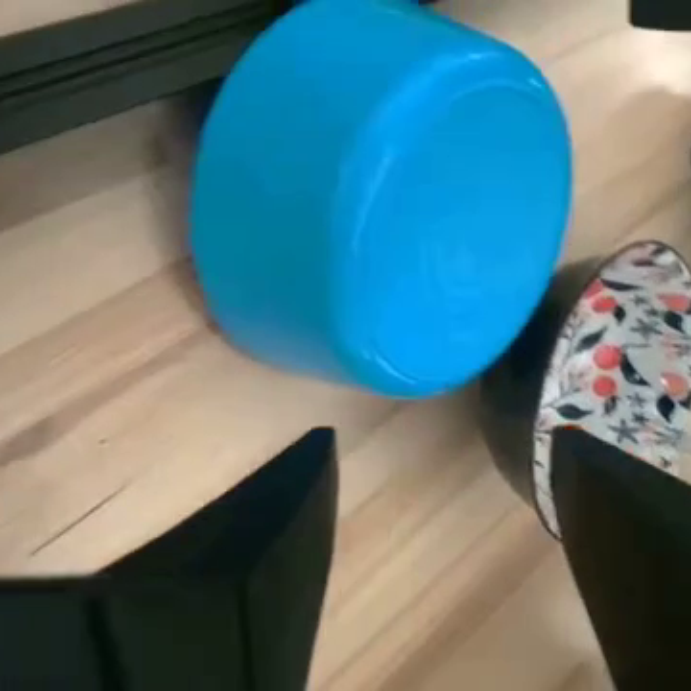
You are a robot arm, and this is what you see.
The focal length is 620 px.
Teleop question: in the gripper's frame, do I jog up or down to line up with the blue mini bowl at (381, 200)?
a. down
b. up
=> b.
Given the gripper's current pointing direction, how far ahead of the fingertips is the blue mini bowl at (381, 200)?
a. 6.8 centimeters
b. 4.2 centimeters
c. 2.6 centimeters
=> b.
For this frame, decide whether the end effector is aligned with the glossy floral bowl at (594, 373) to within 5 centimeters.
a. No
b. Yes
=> a.
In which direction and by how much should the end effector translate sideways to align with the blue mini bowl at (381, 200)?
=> Left 1.3 centimeters.
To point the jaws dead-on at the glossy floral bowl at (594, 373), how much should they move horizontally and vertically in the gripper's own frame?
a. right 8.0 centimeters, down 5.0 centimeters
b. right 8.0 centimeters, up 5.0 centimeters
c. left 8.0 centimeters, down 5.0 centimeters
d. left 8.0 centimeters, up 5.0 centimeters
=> a.
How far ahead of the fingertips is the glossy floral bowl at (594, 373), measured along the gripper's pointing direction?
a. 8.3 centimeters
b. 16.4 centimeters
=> b.
